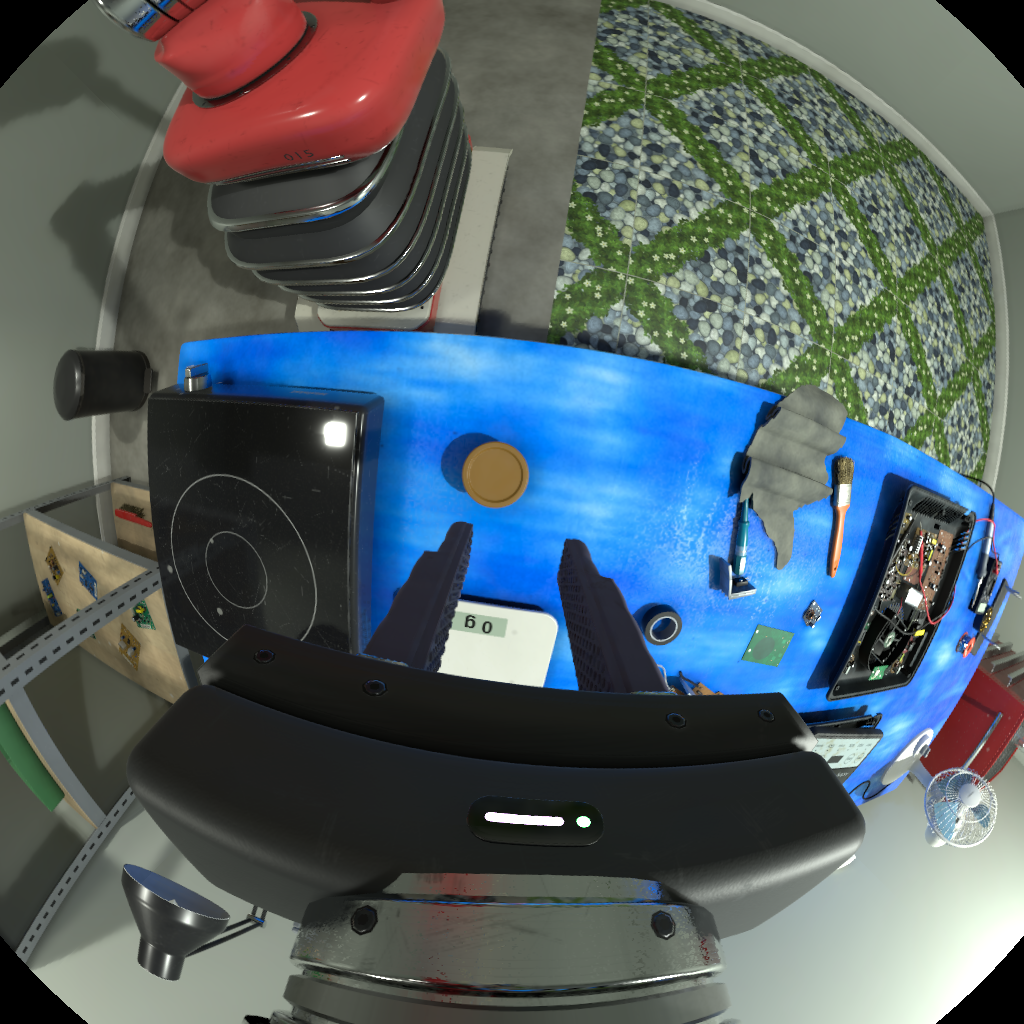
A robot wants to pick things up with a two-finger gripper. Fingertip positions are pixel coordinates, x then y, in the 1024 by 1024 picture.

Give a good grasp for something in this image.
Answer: [[455, 458], [536, 482]]

